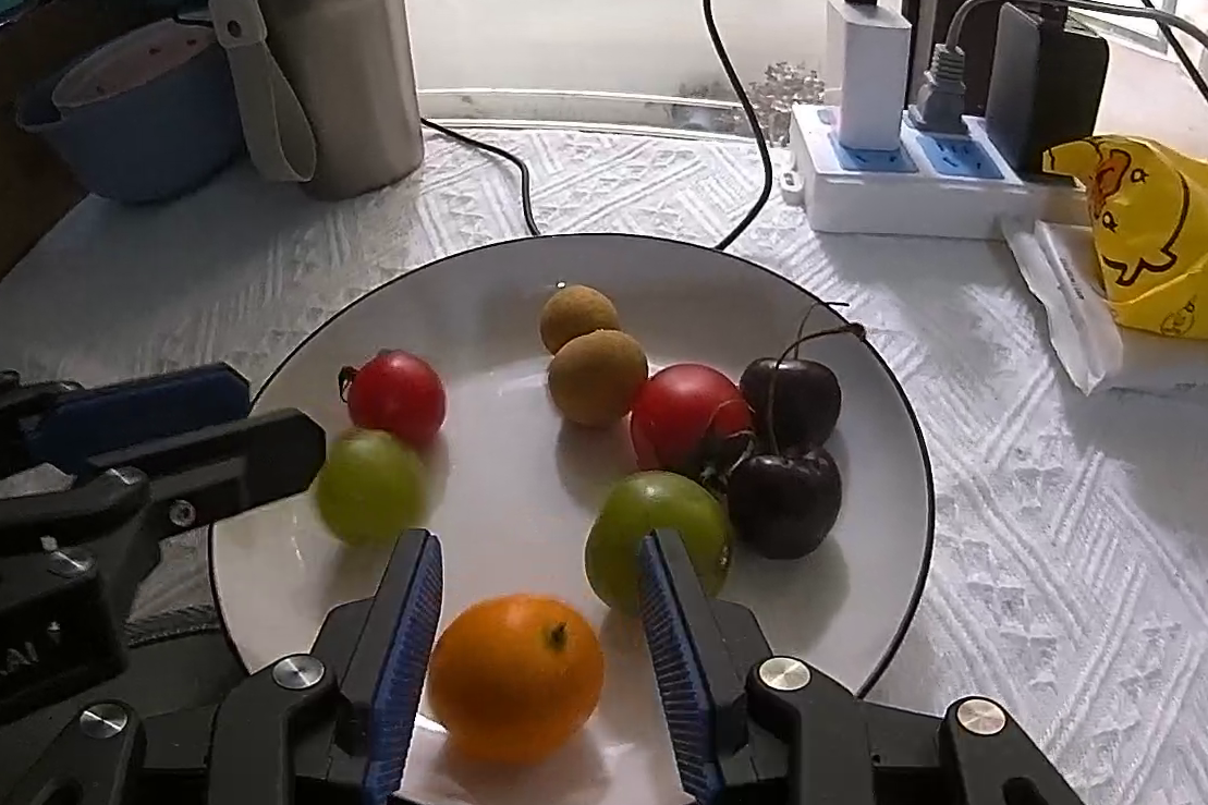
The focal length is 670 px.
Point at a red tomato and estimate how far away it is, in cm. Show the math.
Location: (393, 392)
Opposite edges: (342, 375), (445, 412)
Span in the image = sqrt((445 - 342)^2 + (412 - 375)^2) = 109 px
True span: about 3.2 cm
Distance from the camera = focal length * true span / span in the image = 670 * 3.2 / 109 = 19.7 cm
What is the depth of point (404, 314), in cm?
21.1
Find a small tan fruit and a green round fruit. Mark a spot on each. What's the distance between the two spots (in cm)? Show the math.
Small tan fruit: pixel (599, 373), depth: about 17.7 cm
Green round fruit: pixel (369, 491), depth: about 16.2 cm
Difference in the image plane: about 6.5 cm
Depth difference = 17.7 - 16.2 = 1.5 cm
Total distance = sqrt(difference in the image plane^2 + depth difference^2) = sqrt(6.5^2 + 1.5^2) = 6.7 cm
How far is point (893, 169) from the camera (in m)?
0.23
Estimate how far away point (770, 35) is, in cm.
145.0
